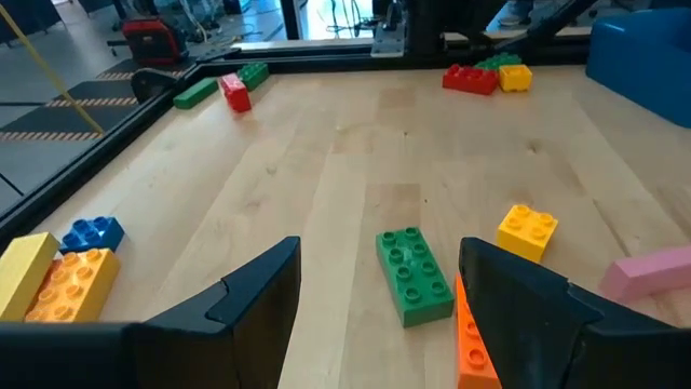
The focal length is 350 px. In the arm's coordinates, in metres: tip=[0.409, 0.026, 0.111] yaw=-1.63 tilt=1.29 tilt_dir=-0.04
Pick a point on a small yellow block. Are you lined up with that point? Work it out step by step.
Small yellow block: pixel (527, 231)
Going straight down, the gripper lands: below the picture
Gap right in the picture ≈ 0.106 m
Gap up in the picture ≈ 0.103 m
Picture right, in the arm's axes = (cos(yaw), sin(yaw)) = (cos(-1.63), sin(-1.63)) = (-0.059, -0.998)
Picture up, in the arm's axes = (-sin(yaw), cos(yaw)) = (0.998, -0.059)
Move = gap right × picture right + gap up × picture up = 0.106 × (-0.059, -0.998) + 0.103 × (0.998, -0.059) = (0.097, -0.112) m
Target = tip + move = (0.409, 0.026) + (0.097, -0.112) = (0.506, -0.086) m
Length of the move = √(0.097² + (-0.112)²) = 0.148 m
Lined up (within 0.02 m)? 0.148 ≥ 0.02, so no
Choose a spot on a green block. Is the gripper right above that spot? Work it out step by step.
Green block: pixel (416, 275)
Going straight down, the gripper lands: below the picture
Gap right in the picture ≈ 0.025 m
Gap up in the picture ≈ 0.073 m
Picture right, in the arm's axes = (cos(yaw), sin(yaw)) = (cos(-1.63), sin(-1.63)) = (-0.059, -0.998)
Picture up, in the arm's axes = (-sin(yaw), cos(yaw)) = (0.998, -0.059)
Move = gap right × picture right + gap up × picture up = 0.025 × (-0.059, -0.998) + 0.073 × (0.998, -0.059) = (0.071, -0.029) m
Target = tip + move = (0.409, 0.026) + (0.071, -0.029) = (0.480, -0.003) m
Length of the move = √(0.071² + (-0.029)²) = 0.077 m
Lined up (within 0.02 m)? 0.077 ≥ 0.02, so no
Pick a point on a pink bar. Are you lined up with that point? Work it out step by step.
Pink bar: pixel (656, 271)
Going straight down, the gripper lands: below the picture
Gap right in the picture ≈ 0.165 m
Gap up in the picture ≈ 0.062 m
Picture right, in the arm's axes = (cos(yaw), sin(yaw)) = (cos(-1.63), sin(-1.63)) = (-0.059, -0.998)
Picture up, in the arm's axes = (-sin(yaw), cos(yaw)) = (0.998, -0.059)
Move = gap right × picture right + gap up × picture up = 0.165 × (-0.059, -0.998) + 0.062 × (0.998, -0.059) = (0.052, -0.168) m
Target = tip + move = (0.409, 0.026) + (0.052, -0.168) = (0.461, -0.142) m
Length of the move = √(0.052² + (-0.168)²) = 0.176 m
Lined up (within 0.02 m)? 0.176 ≥ 0.02, so no
